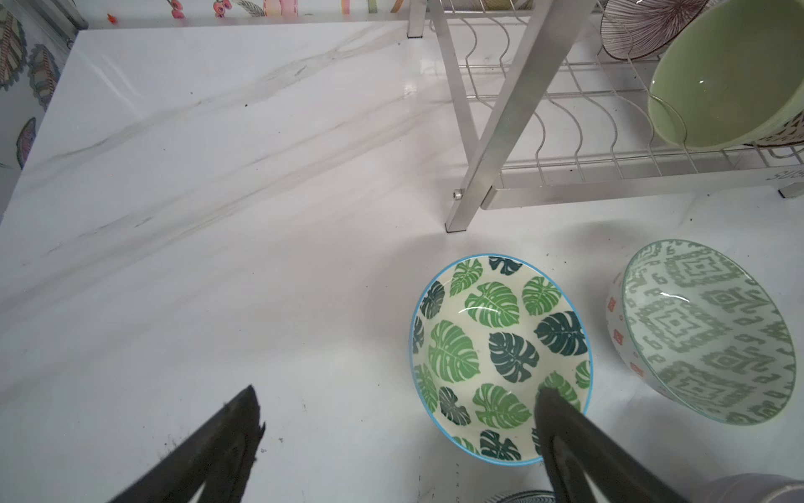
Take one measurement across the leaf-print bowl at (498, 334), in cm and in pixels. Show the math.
True size ≈ 12.3 cm
Edges: (436, 424), (561, 290)
Size in the image = √((561 - 436)² + (424 - 290)²) = 183 px
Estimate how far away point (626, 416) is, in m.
0.227
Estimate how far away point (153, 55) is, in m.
0.340
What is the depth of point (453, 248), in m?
0.271
